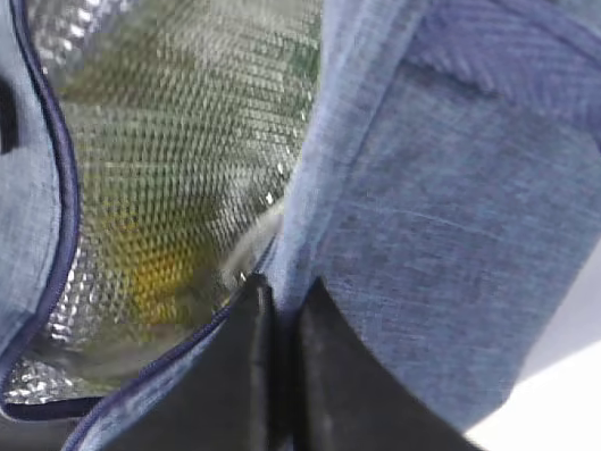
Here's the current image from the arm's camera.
the spot at pixel (368, 439) camera range - 6.6 cm
the spot at pixel (269, 281) depth value - 11.1 cm
greater camera distance (the spot at pixel (353, 334), the spot at pixel (343, 420)) - The spot at pixel (353, 334)
